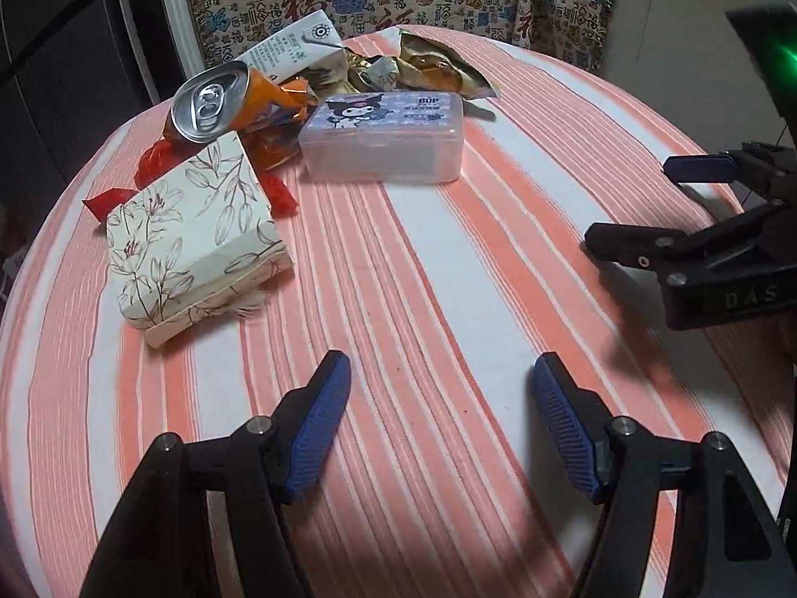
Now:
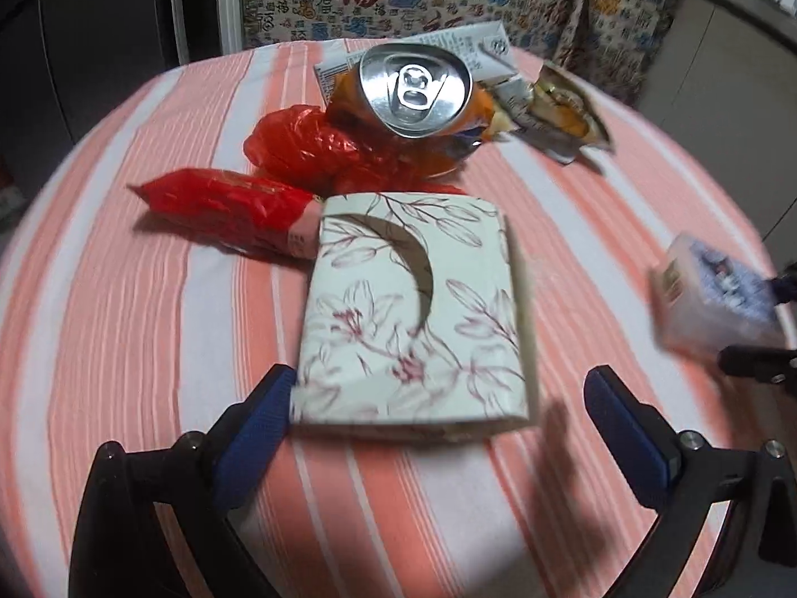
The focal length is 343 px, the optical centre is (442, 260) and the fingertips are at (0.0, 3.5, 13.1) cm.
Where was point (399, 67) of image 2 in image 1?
[201, 90]
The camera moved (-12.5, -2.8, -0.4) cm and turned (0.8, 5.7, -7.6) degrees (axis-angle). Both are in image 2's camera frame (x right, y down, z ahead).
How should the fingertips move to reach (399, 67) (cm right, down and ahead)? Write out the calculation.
Match in image 1: (201, 90)
Lens distortion: too large to triangulate
Depth by eye ≈ 13.1 cm
Right of the camera ≈ -1.8 cm
Down from the camera ≈ -8.4 cm
From the fingertips = (right, down, depth) - fingertips = (-1.8, -8.4, 13.1) - (0.0, 3.5, 13.1) = (-1.8, -11.9, 0.0) cm
Between the fingers? no
